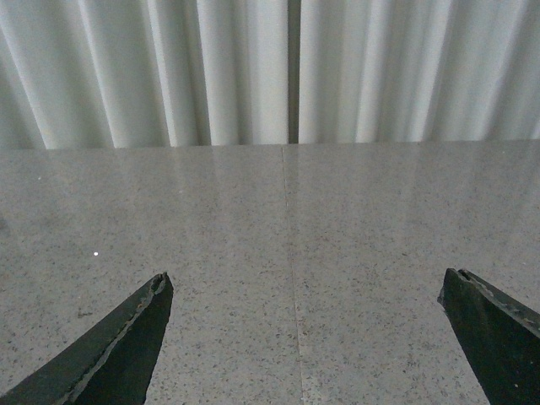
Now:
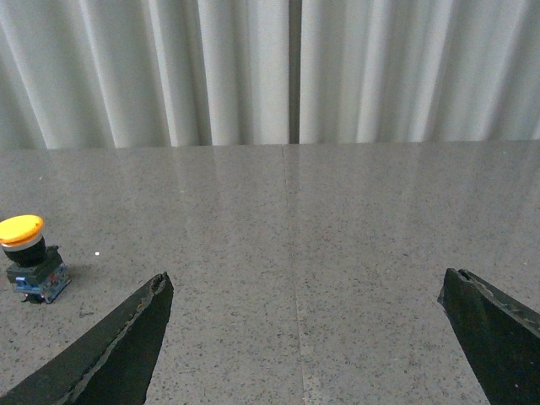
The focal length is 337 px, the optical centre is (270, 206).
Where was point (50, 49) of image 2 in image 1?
[49, 49]
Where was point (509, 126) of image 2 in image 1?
[508, 125]
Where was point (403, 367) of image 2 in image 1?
[402, 367]
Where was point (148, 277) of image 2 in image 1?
[148, 277]
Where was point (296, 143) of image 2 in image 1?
[295, 142]
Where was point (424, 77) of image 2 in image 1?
[423, 76]
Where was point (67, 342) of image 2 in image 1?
[65, 342]
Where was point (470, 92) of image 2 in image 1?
[469, 92]
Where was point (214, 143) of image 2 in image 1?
[213, 143]
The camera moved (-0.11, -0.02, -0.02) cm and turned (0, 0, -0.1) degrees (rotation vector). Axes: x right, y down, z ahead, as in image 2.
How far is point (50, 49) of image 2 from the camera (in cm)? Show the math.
Same point in image 1: (49, 49)
Lens distortion: small
Without the rotation = (49, 49) rotated by (0, 0, 0.1) degrees = (49, 49)
Disparity in x = 49 - 50 = -1 px, too small to triangulate
Depth by eye: about 60.0 cm
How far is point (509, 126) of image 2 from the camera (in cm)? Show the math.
Same point in image 1: (508, 125)
Lens distortion: small
Without the rotation = (508, 125) rotated by (0, 0, 0.1) degrees = (508, 125)
Disparity in x = 508 - 509 = -1 px, too small to triangulate
Depth by eye: about 69.1 cm
